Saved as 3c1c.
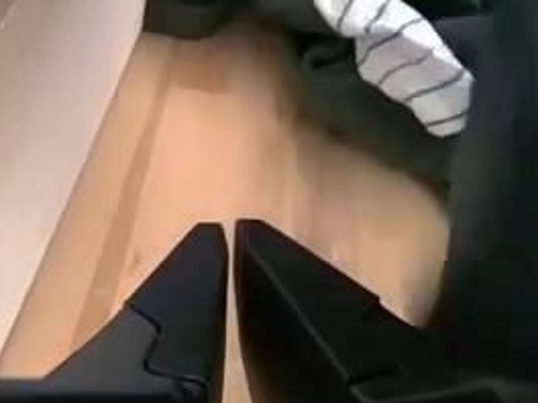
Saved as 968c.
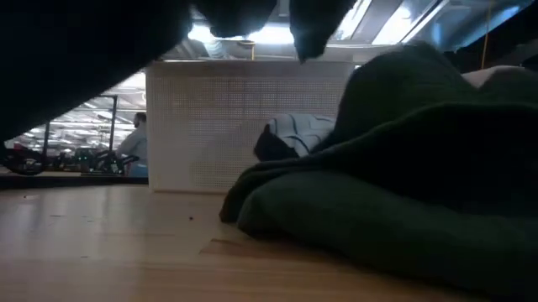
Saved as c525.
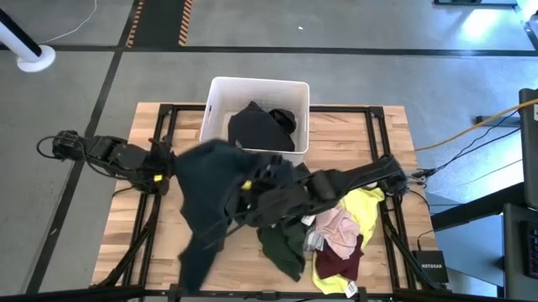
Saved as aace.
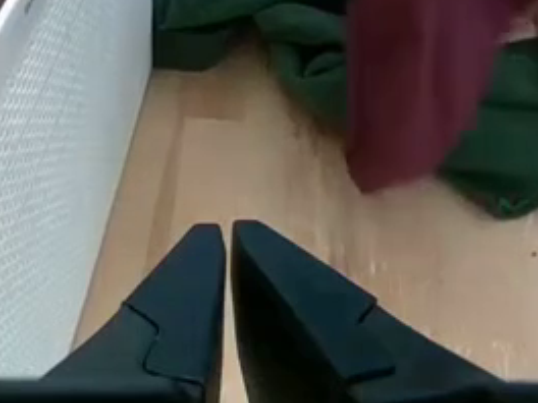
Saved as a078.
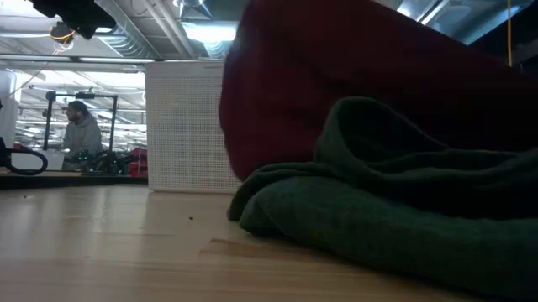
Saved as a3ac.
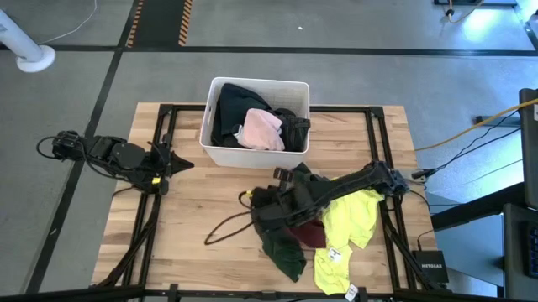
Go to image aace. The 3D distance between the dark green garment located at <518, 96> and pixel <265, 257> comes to 15.0 in.
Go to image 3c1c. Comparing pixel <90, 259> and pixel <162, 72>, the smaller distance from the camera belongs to pixel <90, 259>.
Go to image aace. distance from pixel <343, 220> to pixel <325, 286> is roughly 13.6 in
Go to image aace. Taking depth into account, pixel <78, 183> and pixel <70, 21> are 3.6 in apart.
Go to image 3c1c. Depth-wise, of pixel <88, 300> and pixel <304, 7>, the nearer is pixel <88, 300>.
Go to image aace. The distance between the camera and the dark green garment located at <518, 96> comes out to 17.0 in.
